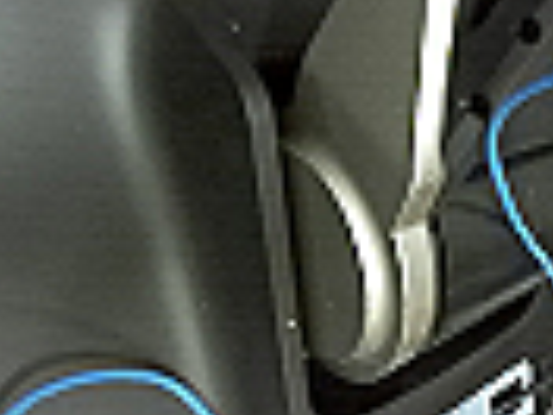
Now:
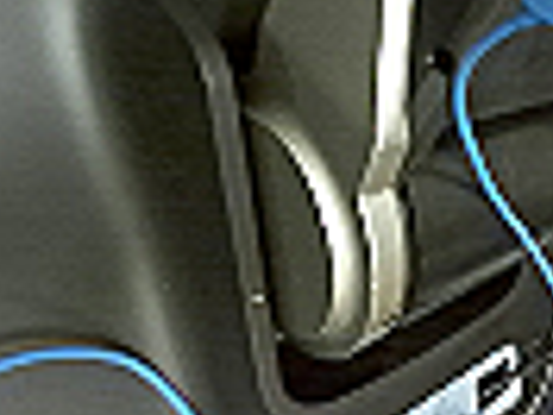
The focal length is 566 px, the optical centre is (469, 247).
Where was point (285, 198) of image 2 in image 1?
[322, 231]
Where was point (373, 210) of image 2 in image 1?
[406, 240]
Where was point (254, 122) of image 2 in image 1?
[291, 154]
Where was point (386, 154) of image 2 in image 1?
[422, 190]
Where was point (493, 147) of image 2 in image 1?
[518, 178]
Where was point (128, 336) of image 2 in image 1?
[165, 356]
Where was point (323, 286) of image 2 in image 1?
[355, 312]
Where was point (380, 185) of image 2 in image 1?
[414, 217]
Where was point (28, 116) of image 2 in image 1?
[80, 149]
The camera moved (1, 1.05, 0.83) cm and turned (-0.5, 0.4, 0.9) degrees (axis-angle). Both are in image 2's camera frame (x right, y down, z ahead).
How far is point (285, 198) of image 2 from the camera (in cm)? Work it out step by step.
In image 1: (322, 231)
Lens distortion: small
Without the rotation = (322, 231) rotated by (0.5, -0.4, -0.9) degrees = (317, 228)
Shift in x = 317 − 285 = 32 px
Pixels from centre = 317 − 469 = -152 px
Depth = (focal length × move right − pixels from centre × move ahead) ÷ shift = (566 × 1 − (-152) × 0.83) ÷ 32 = (566 − (-126.16)) ÷ 32 = 692.16 ÷ 32 = 21.6 cm
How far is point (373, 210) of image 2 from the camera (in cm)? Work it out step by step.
In image 1: (406, 240)
Lens distortion: small
Without the rotation = (406, 240) rotated by (0.5, -0.4, -0.9) degrees = (402, 236)
Shift in x = 402 − 373 = 29 px
Pixels from centre = 402 − 469 = -67 px
Depth = (focal length × move right − pixels from centre × move ahead) ÷ shift = (566 × 1 − (-67) × 0.83) ÷ 29 = (566 − (-55.61)) ÷ 29 = 621.61 ÷ 29 = 21.4 cm
